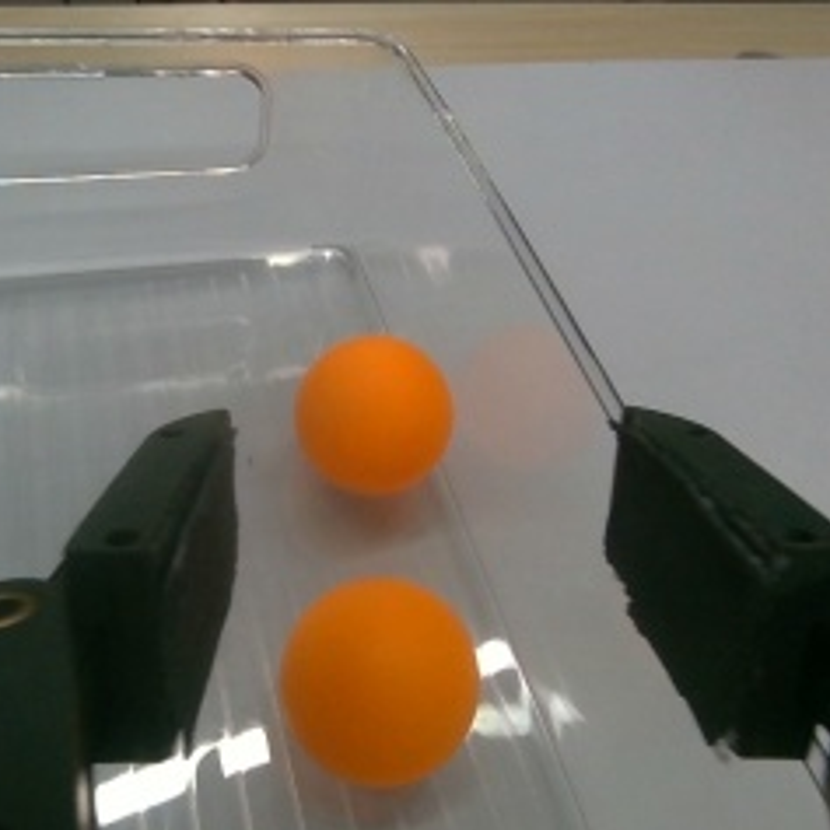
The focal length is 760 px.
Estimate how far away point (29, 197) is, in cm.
25.8
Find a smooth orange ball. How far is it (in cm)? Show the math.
Pixel: (379, 677)
Edge pixels: (379, 579), (379, 786)
Span in pixels = 786 − 579 = 207 px
True span ≈ 4.0 cm
Distance from the camera = focal length × true span ÷ span in pixels = 760 × 4.0 ÷ 207 = 14.7 cm
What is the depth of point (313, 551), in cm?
19.7
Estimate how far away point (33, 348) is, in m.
0.22
